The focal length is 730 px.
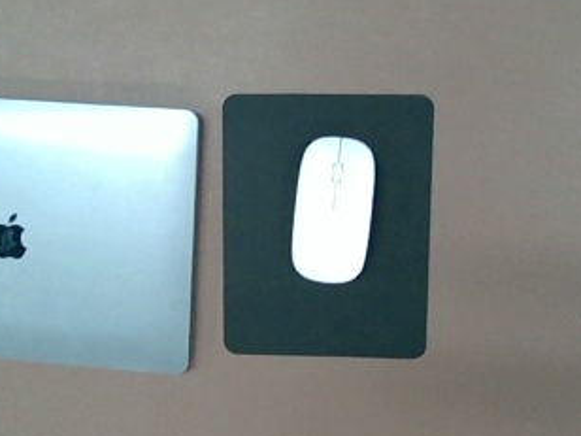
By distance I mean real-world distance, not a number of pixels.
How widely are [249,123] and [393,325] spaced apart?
196 millimetres

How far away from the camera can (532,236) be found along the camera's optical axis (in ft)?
1.863

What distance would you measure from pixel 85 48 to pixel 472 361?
393 millimetres

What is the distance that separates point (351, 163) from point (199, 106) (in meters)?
0.128

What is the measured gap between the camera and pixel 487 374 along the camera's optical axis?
22.78 inches

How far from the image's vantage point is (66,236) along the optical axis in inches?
23.04

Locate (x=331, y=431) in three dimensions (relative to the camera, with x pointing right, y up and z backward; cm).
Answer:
(3.3, -17.5, -59.1)

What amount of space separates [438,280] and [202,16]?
275mm

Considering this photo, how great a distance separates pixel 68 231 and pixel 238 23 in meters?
0.210

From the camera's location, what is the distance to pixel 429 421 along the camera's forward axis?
0.585 metres

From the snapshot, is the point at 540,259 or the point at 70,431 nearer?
the point at 540,259

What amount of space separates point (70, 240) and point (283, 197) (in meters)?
0.173

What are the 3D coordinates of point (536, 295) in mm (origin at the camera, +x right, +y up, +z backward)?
(195, -61, -571)

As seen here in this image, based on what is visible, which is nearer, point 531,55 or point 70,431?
point 531,55

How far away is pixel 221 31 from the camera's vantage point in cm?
57.3

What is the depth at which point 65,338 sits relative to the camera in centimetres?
59.4

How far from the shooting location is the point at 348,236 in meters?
0.561

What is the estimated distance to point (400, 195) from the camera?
573mm

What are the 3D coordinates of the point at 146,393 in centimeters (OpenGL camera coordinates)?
(-11.9, -14.5, -60.0)

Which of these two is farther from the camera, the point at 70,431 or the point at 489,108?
the point at 70,431

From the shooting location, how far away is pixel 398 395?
0.585 m
